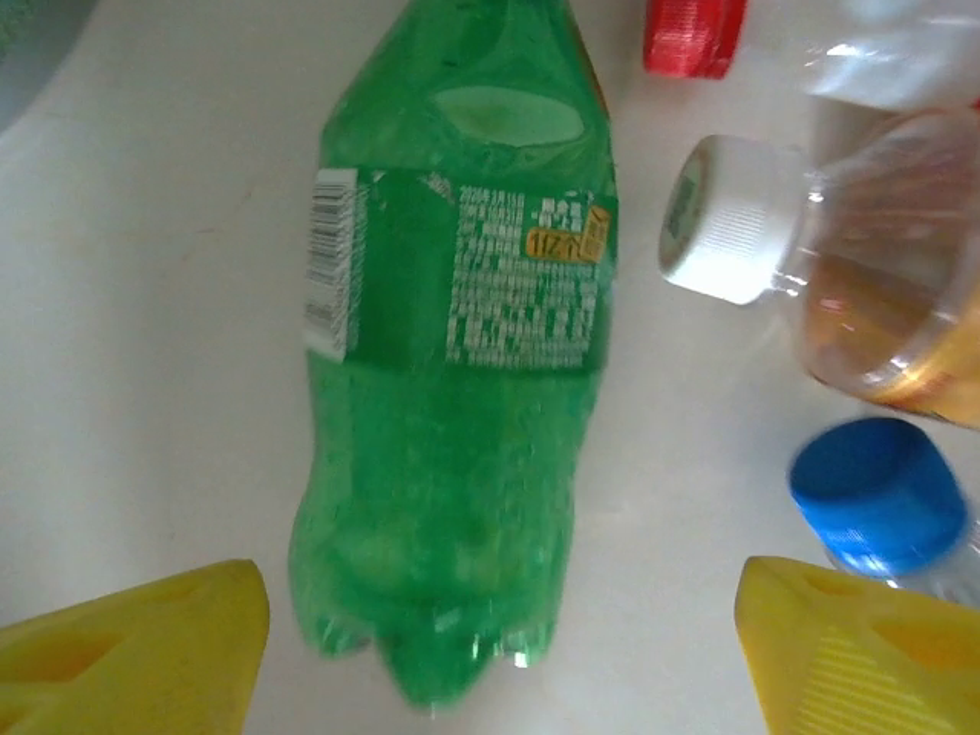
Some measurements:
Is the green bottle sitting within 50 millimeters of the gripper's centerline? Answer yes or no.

yes

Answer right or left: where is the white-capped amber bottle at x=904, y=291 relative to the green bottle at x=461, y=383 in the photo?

right

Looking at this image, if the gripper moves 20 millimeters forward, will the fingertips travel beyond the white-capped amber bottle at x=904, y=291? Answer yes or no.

no

